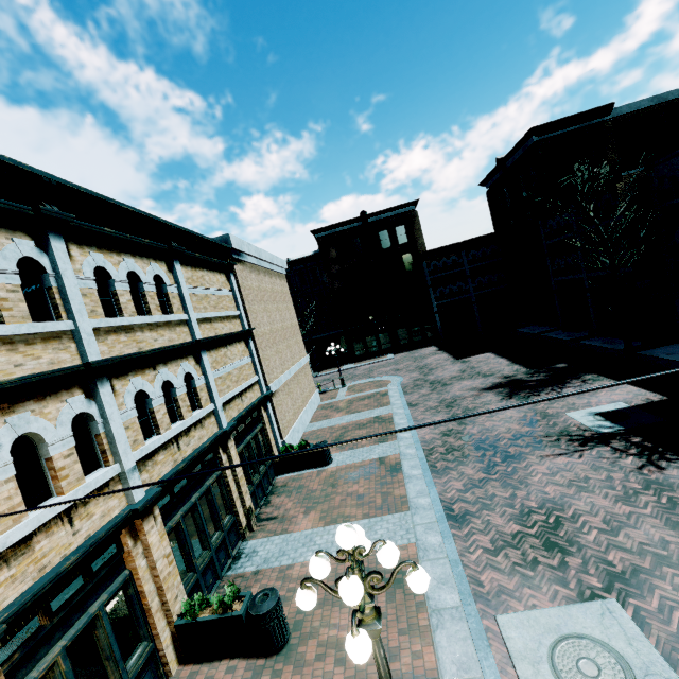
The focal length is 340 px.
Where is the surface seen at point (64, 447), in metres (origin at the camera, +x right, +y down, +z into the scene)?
(-4.53, 1.77, 5.58)

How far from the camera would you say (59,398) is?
5.73m

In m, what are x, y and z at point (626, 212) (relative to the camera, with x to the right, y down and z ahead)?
(14.33, -6.33, 16.95)

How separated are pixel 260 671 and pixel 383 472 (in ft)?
22.3

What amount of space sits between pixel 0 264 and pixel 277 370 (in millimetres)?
12544

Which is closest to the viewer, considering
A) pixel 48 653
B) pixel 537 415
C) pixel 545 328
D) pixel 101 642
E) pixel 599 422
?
pixel 48 653

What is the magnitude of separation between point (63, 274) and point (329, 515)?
919 centimetres

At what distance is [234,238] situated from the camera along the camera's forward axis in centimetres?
1532

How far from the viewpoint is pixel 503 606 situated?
636 cm

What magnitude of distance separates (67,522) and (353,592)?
16.2 ft

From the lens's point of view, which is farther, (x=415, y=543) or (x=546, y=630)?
(x=415, y=543)

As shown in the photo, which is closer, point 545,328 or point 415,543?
point 415,543

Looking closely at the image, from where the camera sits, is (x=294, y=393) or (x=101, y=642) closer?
(x=101, y=642)

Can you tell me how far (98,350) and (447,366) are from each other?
23.1m

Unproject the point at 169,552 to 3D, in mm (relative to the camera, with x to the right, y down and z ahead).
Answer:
(-3636, 4543, 7250)

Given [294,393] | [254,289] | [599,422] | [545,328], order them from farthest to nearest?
[545,328] → [294,393] → [254,289] → [599,422]

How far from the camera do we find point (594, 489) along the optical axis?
8758mm

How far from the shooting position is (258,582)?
27.6 feet

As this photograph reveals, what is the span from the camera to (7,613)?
13.8 ft

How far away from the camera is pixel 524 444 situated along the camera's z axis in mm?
11844

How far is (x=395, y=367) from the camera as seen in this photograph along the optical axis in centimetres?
3027

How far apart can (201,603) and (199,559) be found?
1.84 m

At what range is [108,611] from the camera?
19.5ft
